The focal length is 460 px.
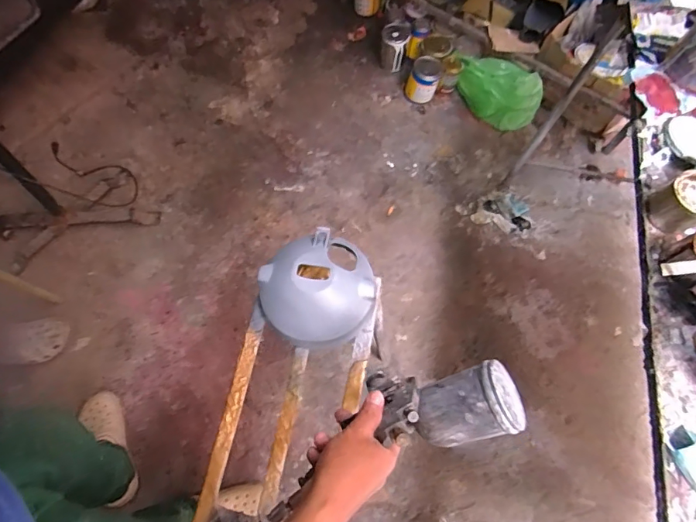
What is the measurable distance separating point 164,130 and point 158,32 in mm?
494

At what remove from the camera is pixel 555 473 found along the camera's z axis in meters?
1.210

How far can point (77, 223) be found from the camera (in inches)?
54.80

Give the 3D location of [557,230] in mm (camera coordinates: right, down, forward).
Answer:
(651, -98, 1467)

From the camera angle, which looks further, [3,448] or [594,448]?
[594,448]

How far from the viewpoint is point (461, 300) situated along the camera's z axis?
135.6cm

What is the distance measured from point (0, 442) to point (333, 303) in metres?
0.444

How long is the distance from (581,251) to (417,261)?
50.0cm

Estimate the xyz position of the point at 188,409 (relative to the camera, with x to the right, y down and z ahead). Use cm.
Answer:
(-43.8, 40.5, 125.7)

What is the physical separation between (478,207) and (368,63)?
2.247 ft

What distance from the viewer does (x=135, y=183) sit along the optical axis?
146.6 cm

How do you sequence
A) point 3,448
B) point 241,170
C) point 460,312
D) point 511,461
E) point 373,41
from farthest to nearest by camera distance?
point 373,41, point 241,170, point 460,312, point 511,461, point 3,448

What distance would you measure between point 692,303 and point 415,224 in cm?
84.5

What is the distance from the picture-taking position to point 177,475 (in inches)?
46.59

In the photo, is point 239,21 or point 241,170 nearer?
point 241,170

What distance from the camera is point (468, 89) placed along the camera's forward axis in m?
1.558

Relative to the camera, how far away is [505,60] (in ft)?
5.049

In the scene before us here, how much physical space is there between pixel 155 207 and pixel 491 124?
1.180 m

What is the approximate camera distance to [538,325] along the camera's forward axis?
4.445ft

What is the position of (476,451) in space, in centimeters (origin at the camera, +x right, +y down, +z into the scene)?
(32.8, 48.8, 122.1)

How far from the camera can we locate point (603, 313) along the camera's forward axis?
1354 millimetres

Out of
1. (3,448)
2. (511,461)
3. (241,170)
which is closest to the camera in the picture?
(3,448)
